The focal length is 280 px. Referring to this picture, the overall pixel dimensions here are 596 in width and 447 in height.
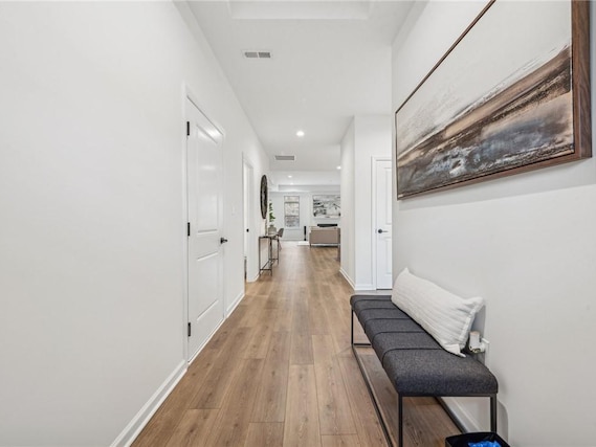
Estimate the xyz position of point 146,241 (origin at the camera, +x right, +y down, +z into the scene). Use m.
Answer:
(-0.84, 0.10, 1.55)

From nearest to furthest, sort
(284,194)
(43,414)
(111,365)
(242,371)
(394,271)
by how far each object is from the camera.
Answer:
1. (43,414)
2. (111,365)
3. (242,371)
4. (394,271)
5. (284,194)

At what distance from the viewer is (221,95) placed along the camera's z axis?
2.97 meters

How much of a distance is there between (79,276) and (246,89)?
9.83 feet

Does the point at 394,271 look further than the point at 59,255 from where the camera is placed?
Yes

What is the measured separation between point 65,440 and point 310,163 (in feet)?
24.3

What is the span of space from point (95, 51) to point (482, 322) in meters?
2.11

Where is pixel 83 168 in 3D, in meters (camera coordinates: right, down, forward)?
(-0.85, -0.22, 1.10)

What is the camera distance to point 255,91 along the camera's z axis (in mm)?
3479

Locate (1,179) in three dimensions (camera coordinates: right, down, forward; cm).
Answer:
(-86, -13, 81)

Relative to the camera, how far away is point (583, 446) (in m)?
0.85

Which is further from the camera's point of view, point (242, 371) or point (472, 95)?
point (242, 371)

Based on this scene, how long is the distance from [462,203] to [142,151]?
174 centimetres

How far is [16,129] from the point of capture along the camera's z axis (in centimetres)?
85

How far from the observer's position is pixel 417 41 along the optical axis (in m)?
2.00

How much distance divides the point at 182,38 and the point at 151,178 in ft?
3.82

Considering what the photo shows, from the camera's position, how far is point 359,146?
424 cm

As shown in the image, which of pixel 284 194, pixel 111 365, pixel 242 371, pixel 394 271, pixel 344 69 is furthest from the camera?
pixel 284 194

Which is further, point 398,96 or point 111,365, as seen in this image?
point 398,96

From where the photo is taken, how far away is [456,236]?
1505 mm

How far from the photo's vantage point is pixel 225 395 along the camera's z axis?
1.74 meters

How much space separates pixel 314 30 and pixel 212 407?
2864mm

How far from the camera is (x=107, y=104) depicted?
1.24 metres
